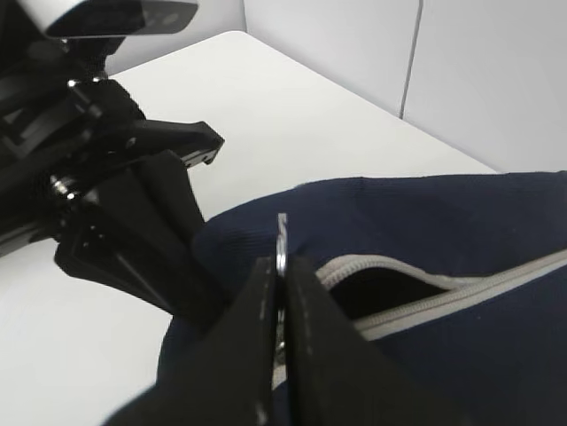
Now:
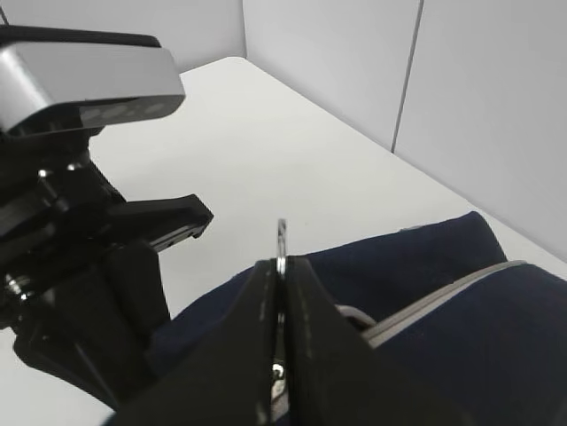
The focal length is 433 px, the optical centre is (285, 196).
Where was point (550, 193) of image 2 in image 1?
[564, 147]
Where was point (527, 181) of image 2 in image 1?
[540, 137]
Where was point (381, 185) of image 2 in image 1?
[390, 150]
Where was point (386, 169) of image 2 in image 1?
[395, 135]
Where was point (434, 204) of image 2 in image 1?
[445, 167]
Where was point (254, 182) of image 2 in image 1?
[262, 153]
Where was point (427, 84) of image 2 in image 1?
[435, 44]
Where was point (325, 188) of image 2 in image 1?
[334, 156]
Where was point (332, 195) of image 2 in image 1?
[342, 162]
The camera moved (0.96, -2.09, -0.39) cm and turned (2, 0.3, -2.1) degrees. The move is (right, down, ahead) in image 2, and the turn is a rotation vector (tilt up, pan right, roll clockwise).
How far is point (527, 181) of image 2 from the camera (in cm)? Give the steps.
In image 1: (540, 137)
Lens distortion: small
Corrected for the turn = (540, 137) rotated by (-2, -0.3, 2.1) degrees = (538, 162)
Parallax in y = 162 − 181 = -19 px
Pixels from centre = 162 − 196 = -34 px
Depth = (focal length × move down − pixels from centre × move ahead) / parallax = (433 × (-2.09) − (-34) × (-0.39)) / (-19) = (-904.97 − 13.26) / (-19) = -918.23 / (-19) = 48.3 cm
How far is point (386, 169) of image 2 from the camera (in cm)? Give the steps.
In image 1: (395, 135)
Lens distortion: small
Corrected for the turn = (395, 135) rotated by (-2, -0.3, 2.1) degrees = (394, 154)
Parallax in y = 154 − 169 = -15 px
Pixels from centre = 154 − 196 = -42 px
Depth = (focal length × move down − pixels from centre × move ahead) / parallax = (433 × (-2.09) − (-42) × (-0.39)) / (-15) = (-904.97 − 16.38) / (-15) = -921.35 / (-15) = 61.4 cm
